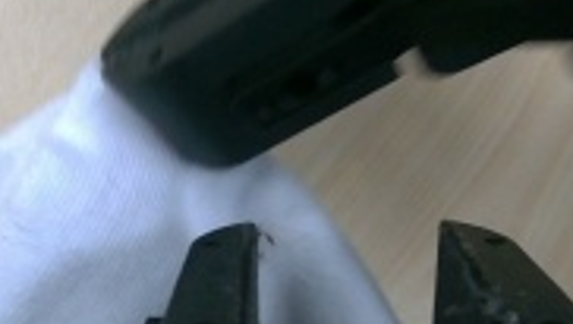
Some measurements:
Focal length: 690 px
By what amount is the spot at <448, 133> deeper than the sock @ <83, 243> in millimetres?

From the camera, the spot at <448, 133> is more distant than the sock @ <83, 243> by 96mm.

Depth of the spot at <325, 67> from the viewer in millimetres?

The photo places the spot at <325, 67> at a depth of 95mm.

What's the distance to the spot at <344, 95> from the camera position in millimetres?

Relative to the camera, the spot at <344, 95> sits at a depth of 98mm.

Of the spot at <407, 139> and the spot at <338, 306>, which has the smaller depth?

Of the spot at <407, 139> and the spot at <338, 306>, the lower depth value goes to the spot at <338, 306>.

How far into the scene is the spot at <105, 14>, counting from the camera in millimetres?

The spot at <105, 14> lies at roughly 165mm from the camera.

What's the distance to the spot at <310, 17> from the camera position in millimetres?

The distance between the camera and the spot at <310, 17> comes out to 92mm.

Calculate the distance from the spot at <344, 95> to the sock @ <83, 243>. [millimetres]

The actual distance between the spot at <344, 95> and the sock @ <83, 243> is close to 47mm.

